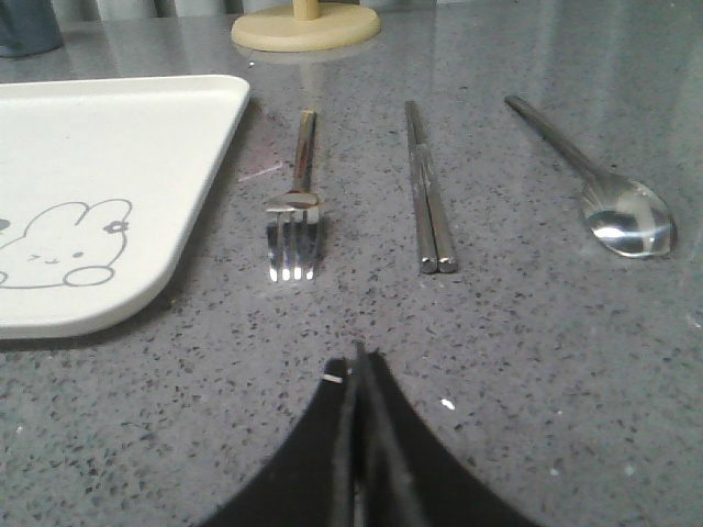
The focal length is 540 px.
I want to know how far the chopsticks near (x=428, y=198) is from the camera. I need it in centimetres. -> 26.5 cm
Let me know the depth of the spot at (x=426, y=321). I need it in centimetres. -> 19.7 cm
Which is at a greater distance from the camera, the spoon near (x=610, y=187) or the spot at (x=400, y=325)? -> the spoon near (x=610, y=187)
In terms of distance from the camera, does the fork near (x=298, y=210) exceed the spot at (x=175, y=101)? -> nope
